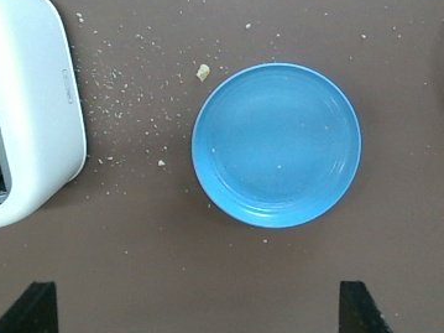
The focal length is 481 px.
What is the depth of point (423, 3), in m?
0.560
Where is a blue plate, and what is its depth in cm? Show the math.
Location: (276, 144)
Endpoints: (192, 145), (361, 145)
Span in pixels = 361 - 192 = 169 px
Physical span: about 20.0 cm
Depth = focal length * physical span / span in pixels = 481 * 20.0 / 169 = 56.9 cm
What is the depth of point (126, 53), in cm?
56.2
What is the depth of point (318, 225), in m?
0.603
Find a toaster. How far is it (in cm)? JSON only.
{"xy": [17, 82], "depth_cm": 41.3}
